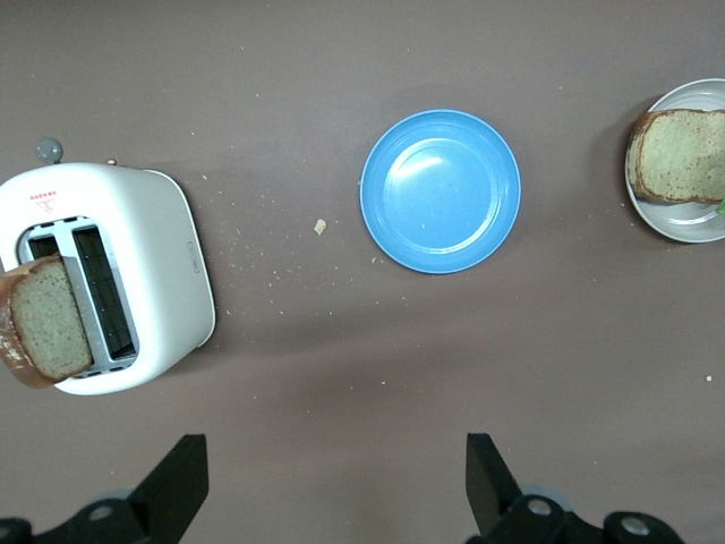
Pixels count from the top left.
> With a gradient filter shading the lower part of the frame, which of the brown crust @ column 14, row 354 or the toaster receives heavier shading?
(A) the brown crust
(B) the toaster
A
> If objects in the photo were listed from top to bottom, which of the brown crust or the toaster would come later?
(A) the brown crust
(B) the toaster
A
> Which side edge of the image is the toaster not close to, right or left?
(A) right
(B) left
A
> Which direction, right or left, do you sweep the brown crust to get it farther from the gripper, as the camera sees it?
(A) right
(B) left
B
